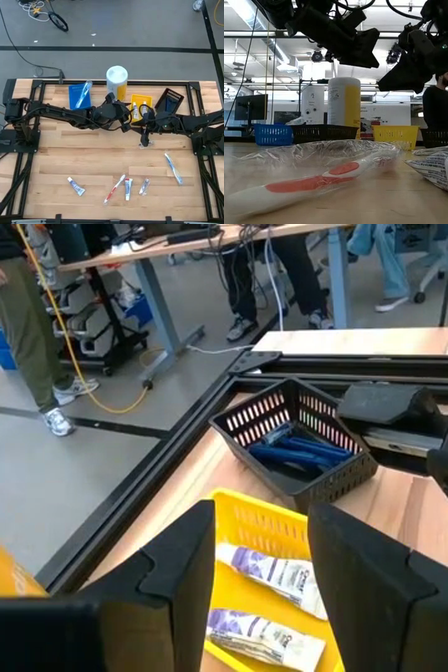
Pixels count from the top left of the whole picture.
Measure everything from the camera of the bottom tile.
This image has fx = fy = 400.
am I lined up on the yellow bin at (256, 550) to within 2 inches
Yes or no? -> No.
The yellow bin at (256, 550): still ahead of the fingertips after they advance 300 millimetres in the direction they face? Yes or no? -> No.
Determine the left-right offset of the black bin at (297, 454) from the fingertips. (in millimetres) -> Right 60 millimetres.
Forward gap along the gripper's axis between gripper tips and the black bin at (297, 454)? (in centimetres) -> Approximately 28.4 centimetres.
